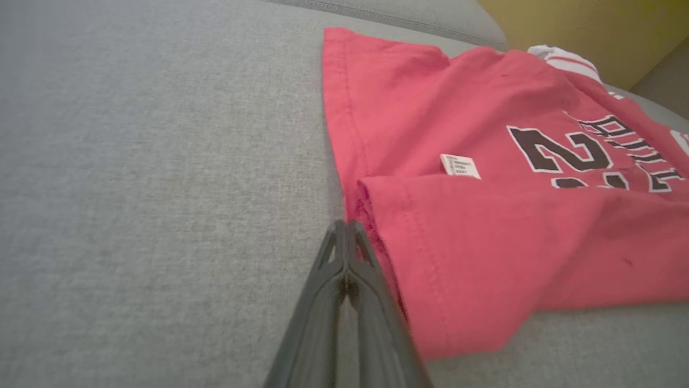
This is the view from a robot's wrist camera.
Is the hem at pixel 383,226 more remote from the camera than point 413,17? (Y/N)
N
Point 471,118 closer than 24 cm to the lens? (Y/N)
Y
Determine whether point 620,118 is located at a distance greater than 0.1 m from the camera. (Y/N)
Y
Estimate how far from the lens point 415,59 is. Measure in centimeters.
21.6 cm
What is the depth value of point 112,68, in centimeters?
15.6 cm
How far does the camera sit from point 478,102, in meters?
0.194 m
